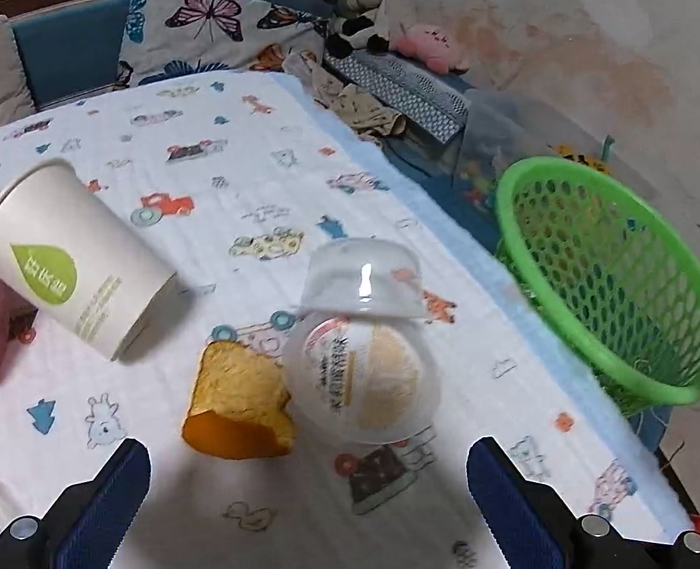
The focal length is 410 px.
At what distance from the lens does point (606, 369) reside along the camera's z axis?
0.224 m

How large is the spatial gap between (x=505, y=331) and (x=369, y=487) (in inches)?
5.40

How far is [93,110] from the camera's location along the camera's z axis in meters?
0.358

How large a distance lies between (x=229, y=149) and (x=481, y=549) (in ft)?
1.106

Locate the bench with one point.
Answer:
(374, 543)

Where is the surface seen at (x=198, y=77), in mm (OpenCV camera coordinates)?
(-182, -268, 448)

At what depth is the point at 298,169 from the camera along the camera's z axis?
1.064ft

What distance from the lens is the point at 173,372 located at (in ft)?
0.597

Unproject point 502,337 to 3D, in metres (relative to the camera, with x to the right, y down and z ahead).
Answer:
(0.096, 0.031, 0.245)

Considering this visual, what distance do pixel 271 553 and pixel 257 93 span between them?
445 millimetres

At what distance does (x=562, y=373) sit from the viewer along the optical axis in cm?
23.6

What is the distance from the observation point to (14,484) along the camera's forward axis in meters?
0.120

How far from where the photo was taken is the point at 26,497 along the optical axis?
0.119m

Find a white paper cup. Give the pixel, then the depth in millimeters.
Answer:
[73,261], 137 millimeters

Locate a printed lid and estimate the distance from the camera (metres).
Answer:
(364, 371), 0.178 metres

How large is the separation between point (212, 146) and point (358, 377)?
0.255 meters

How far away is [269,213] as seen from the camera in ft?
0.912

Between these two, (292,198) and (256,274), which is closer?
(256,274)

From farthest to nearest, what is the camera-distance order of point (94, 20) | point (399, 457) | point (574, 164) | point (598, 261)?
1. point (94, 20)
2. point (598, 261)
3. point (574, 164)
4. point (399, 457)

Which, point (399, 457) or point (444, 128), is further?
point (444, 128)
